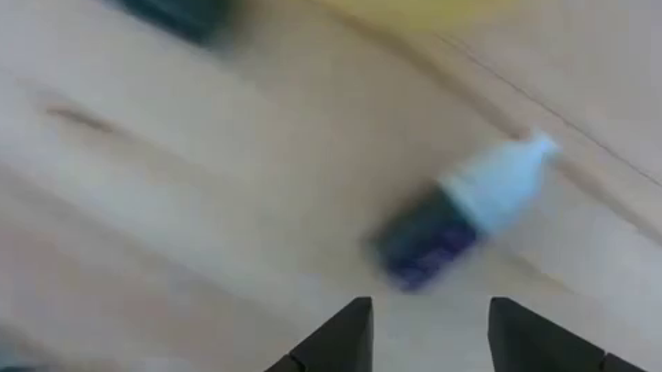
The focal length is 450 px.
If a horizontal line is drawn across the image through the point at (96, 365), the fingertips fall above it.
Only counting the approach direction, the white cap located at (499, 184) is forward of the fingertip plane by 1.7 cm.
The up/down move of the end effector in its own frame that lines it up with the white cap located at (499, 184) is 2.8 cm up.
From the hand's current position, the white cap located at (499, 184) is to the right.
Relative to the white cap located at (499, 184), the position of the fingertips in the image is lower.
